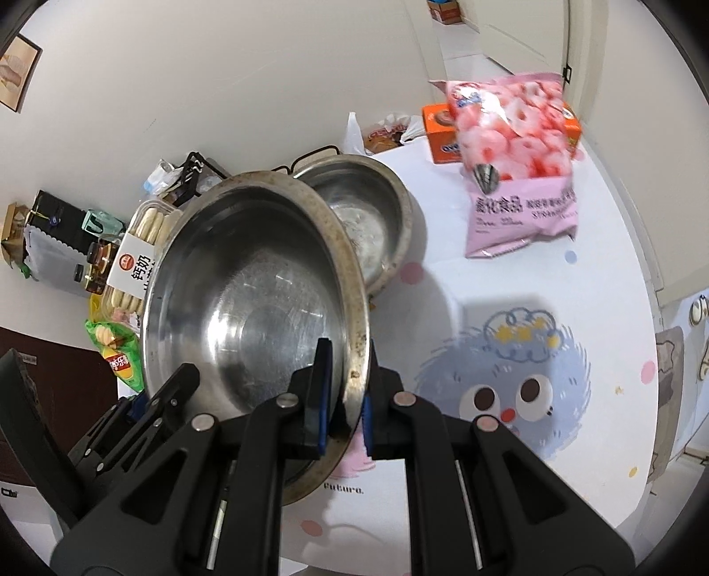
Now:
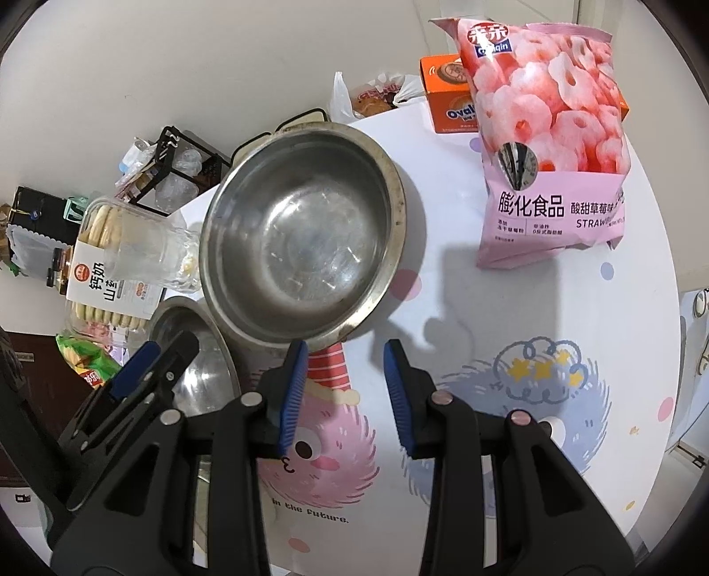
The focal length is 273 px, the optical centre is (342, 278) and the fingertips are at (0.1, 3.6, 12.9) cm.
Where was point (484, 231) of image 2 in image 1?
[469, 230]
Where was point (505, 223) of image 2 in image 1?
[481, 220]
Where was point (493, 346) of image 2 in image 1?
[482, 315]
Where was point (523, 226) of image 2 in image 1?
[494, 220]
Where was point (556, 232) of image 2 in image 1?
[518, 223]
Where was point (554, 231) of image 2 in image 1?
[516, 222]
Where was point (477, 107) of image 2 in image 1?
[459, 142]
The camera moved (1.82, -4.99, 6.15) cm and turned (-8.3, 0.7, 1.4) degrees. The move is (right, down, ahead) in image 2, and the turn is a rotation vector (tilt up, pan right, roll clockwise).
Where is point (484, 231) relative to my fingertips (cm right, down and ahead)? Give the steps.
In image 1: (469, 230)
Lens distortion: noticeable, but triangulation still works here
Without the rotation = (469, 230) rotated by (8.3, -0.7, -1.4) degrees = (468, 185)
Shift in y = 185 − 231 = -46 px
Pixels from centre = 185 − 278 = -93 px
Depth = (focal length × move down − pixels from centre × move ahead) ÷ shift = (273 × (-4.99) − (-93) × 6.15) ÷ (-46) = (-1362.27 − (-571.95)) ÷ (-46) = -790.32 ÷ (-46) = 17.2 cm
Right of the camera ≈ 10.0 cm
Down from the camera ≈ -3.2 cm
Offset = (right, down, depth) − fingertips = (10.0, -3.2, 17.2) − (0.1, 3.6, 12.9) = (9.9, -6.8, 4.3) cm
Would closing now pinch that exact spot? no
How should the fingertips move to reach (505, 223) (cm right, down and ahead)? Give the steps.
In image 1: (481, 220)
Lens distortion: noticeable, but triangulation still works here
Without the rotation = (481, 220) rotated by (8.3, -0.7, -1.4) degrees = (481, 174)
Shift in y = 174 − 223 = -49 px
Pixels from centre = 174 − 278 = -104 px
Depth = (focal length × move down − pixels from centre × move ahead) ÷ shift = (273 × (-4.99) − (-104) × 6.15) ÷ (-49) = (-1362.27 − (-639.6)) ÷ (-49) = -722.67 ÷ (-49) = 14.7 cm
Right of the camera ≈ 10.2 cm
Down from the camera ≈ -3.4 cm
Offset = (right, down, depth) − fingertips = (10.2, -3.4, 14.7) − (0.1, 3.6, 12.9) = (10.1, -7.0, 1.8) cm
Would closing now pinch that exact spot? no
